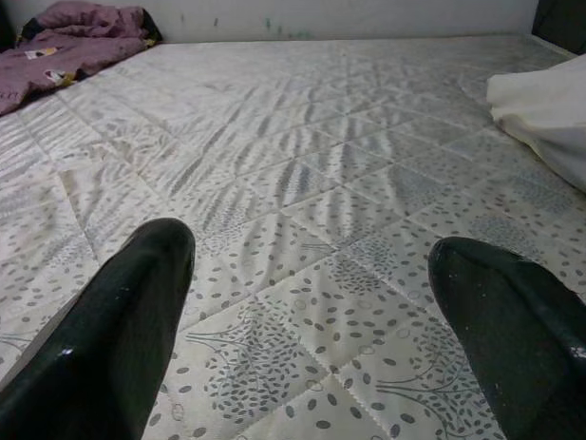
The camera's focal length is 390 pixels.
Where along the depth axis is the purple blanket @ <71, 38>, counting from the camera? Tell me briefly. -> 1.323 metres, roughly.
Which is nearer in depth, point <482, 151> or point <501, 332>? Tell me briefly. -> Looks like point <501, 332>.
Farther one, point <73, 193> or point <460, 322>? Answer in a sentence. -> It's point <73, 193>.
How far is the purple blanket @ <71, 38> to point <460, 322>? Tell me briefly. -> Roughly 1.607 metres in a straight line.
